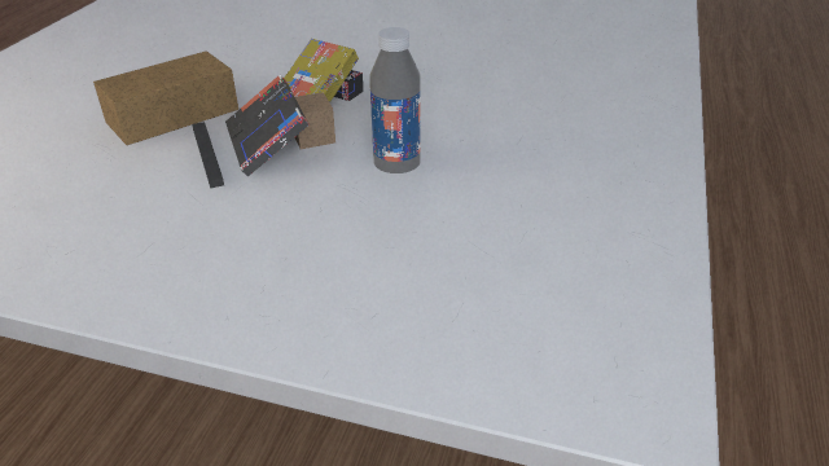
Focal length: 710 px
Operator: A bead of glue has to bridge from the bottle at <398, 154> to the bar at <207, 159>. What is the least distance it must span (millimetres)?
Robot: 159
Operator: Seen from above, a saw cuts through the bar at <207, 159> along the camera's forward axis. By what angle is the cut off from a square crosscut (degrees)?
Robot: 69
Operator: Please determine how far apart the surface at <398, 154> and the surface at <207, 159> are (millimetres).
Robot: 206
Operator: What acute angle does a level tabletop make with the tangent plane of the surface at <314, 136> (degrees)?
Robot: 90
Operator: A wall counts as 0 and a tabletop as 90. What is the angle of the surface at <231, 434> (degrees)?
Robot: 90
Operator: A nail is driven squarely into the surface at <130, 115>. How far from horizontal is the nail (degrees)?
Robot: 0
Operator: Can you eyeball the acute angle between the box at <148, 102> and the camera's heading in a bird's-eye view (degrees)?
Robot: 52
